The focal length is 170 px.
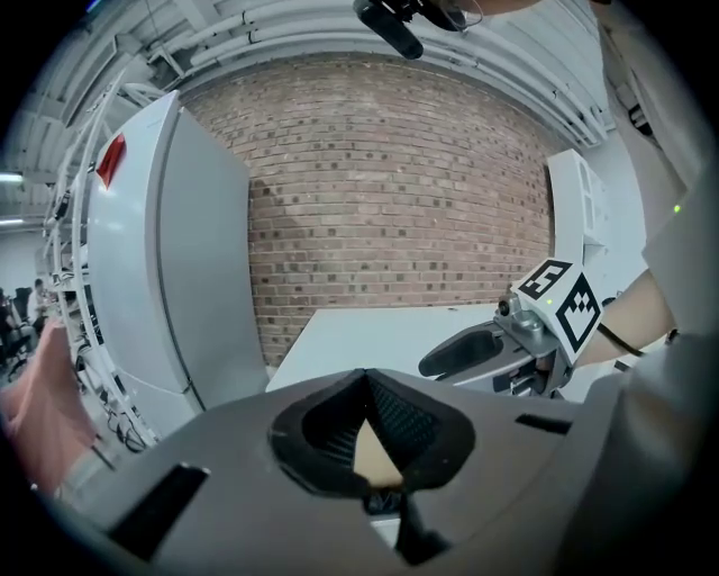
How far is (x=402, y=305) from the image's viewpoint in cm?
93.2

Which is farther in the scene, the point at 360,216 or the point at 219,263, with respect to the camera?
the point at 360,216

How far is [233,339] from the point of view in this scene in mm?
608

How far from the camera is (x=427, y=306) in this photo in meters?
0.945

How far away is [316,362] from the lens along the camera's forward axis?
45.2cm

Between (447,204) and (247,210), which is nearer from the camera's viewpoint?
(247,210)

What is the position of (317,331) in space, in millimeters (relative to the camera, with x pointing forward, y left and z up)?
(648, 170, -181)

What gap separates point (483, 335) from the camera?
172 mm

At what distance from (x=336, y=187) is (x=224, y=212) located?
53.5 centimetres

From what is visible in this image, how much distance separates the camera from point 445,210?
851 mm

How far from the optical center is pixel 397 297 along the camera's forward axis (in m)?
0.921

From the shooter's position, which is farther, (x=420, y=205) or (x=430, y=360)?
(x=420, y=205)

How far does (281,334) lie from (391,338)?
660 mm

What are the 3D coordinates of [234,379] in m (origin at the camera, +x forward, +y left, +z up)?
(0.572, 0.540, -0.403)

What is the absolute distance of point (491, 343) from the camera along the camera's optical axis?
0.530ft

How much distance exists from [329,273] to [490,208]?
106.9cm

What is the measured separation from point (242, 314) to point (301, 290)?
0.320 m

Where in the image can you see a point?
(365,384)
